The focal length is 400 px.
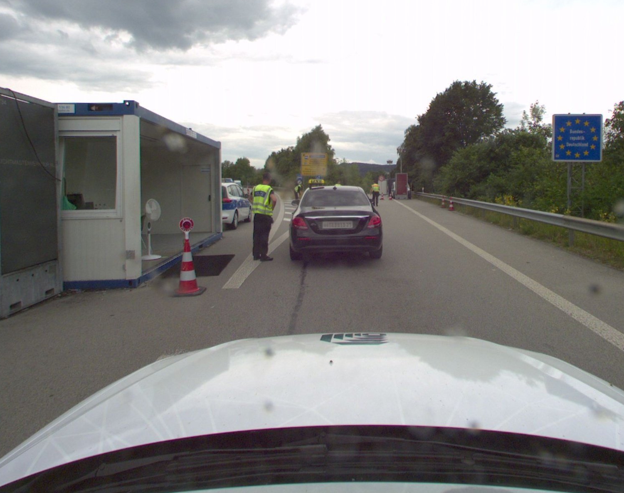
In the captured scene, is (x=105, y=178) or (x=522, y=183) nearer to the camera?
(x=105, y=178)

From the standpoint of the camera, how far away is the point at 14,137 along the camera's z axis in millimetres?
5208

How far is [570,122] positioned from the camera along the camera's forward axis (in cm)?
1160

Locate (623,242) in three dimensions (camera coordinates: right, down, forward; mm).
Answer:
(5914, -50, 7209)

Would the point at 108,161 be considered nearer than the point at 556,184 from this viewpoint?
Yes

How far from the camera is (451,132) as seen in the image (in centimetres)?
3932

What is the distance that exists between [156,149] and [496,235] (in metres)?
10.2

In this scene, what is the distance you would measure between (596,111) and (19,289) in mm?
14902

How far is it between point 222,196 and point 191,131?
349 cm

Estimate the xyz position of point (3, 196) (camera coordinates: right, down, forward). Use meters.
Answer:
(-3.64, -0.62, 5.14)

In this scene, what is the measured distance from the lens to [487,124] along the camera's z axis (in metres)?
36.9

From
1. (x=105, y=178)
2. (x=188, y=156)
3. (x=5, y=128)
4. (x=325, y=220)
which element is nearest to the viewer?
(x=5, y=128)

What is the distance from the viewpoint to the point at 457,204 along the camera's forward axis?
22442 millimetres

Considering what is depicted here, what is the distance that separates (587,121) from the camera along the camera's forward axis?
1149 centimetres

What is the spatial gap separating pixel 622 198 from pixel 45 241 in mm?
13850

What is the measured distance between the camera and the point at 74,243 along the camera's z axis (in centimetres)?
643

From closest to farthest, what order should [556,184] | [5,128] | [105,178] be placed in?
[5,128]
[105,178]
[556,184]

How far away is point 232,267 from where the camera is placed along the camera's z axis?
7684 millimetres

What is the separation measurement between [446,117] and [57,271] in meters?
39.2

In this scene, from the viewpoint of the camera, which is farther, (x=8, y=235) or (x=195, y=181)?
(x=195, y=181)

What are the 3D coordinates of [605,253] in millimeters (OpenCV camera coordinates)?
(6037, 157, 7874)

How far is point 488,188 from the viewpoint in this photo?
22.0 metres

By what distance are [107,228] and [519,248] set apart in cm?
818
